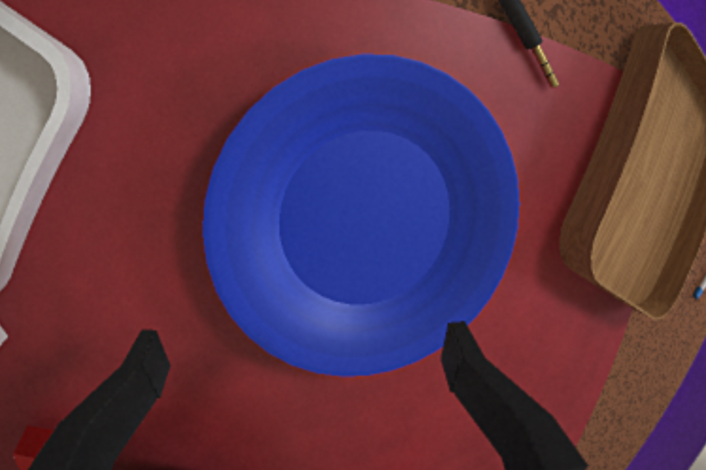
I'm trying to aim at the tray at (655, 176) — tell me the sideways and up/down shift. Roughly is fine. Right by 28 centimeters and up by 0 centimeters.
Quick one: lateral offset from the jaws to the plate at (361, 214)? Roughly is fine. Right by 3 centimeters.
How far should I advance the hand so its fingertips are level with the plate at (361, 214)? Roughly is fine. 10 centimeters.
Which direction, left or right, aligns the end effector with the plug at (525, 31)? Right.
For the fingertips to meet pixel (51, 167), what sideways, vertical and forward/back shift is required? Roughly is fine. Left by 12 centimeters, up by 4 centimeters and forward by 7 centimeters.
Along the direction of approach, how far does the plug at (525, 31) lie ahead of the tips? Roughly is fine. 14 centimeters.
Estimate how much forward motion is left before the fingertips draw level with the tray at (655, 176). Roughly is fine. 15 centimeters.
